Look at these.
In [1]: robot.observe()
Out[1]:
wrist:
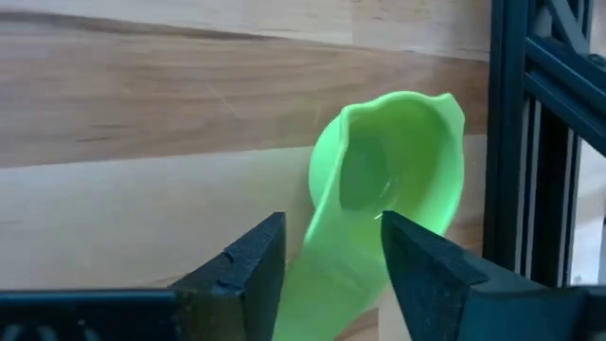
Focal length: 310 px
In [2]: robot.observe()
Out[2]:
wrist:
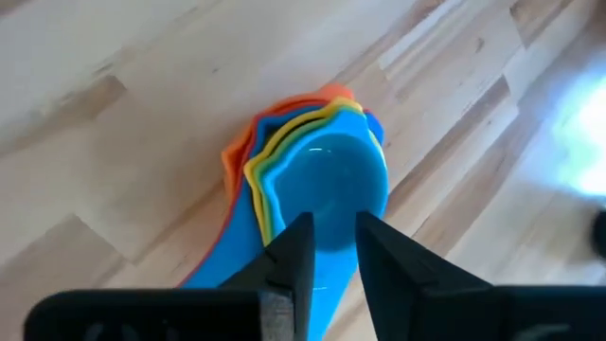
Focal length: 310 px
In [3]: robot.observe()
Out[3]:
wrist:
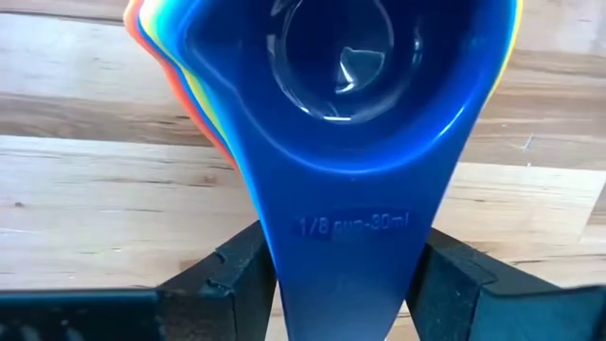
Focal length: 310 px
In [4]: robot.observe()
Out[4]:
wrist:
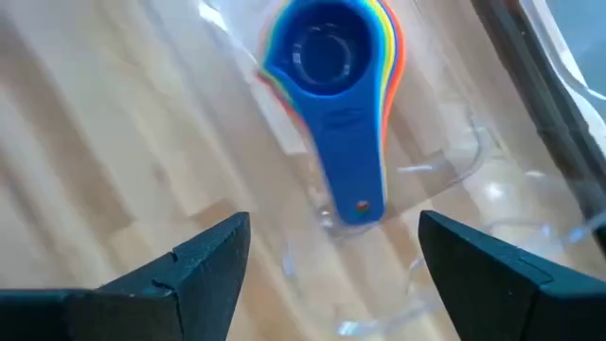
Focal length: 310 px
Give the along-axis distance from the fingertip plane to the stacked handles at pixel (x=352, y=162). Approximately 6 centimeters.
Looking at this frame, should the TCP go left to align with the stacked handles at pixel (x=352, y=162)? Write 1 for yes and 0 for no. 0
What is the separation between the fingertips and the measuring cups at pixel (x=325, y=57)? Approximately 9 centimeters.
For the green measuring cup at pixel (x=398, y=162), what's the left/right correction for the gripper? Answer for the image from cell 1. 3 centimeters to the right.
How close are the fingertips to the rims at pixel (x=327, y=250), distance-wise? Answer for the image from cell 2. Approximately 4 centimeters.
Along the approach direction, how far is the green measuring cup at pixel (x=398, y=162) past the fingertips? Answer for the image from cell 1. Approximately 4 centimeters.
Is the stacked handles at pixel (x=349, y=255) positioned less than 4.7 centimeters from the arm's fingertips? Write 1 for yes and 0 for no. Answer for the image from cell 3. 1
